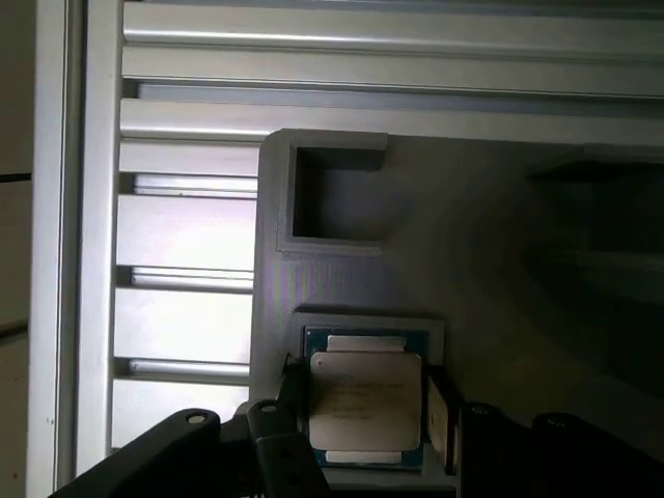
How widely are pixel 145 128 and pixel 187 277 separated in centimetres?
6.5

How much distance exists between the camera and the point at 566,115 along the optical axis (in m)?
0.17

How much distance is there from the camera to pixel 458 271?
16.5 centimetres

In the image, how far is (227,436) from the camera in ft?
0.34

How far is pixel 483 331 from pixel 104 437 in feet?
0.55

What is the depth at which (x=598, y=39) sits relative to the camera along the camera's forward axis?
16.7 cm

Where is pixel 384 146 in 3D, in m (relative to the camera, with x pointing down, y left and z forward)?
(-0.034, -0.016, 0.128)

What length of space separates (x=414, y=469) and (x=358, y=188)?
0.370ft

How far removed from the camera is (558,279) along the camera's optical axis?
0.539 ft

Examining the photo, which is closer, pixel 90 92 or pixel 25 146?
pixel 90 92

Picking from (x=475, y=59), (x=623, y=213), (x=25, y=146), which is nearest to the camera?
(x=623, y=213)

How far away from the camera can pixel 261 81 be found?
17.1 centimetres

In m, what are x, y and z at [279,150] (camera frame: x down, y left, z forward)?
(-0.042, 0.021, 0.165)

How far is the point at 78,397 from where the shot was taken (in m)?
0.18

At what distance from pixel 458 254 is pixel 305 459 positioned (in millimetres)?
106

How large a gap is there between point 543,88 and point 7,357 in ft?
4.50

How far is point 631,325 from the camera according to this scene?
15.4 cm

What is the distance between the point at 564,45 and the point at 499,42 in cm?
2.7

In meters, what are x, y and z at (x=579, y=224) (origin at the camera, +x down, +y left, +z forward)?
(-0.012, -0.099, 0.164)

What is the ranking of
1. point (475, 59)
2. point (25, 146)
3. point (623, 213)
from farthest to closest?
point (25, 146) → point (475, 59) → point (623, 213)

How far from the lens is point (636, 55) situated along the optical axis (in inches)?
6.59

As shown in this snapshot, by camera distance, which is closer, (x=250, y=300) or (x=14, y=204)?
(x=250, y=300)

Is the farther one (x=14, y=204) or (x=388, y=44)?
(x=14, y=204)
